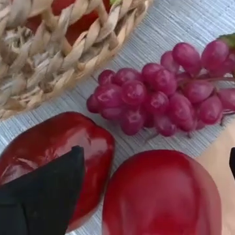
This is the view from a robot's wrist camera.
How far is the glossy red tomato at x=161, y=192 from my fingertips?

It measures 2.2 cm.

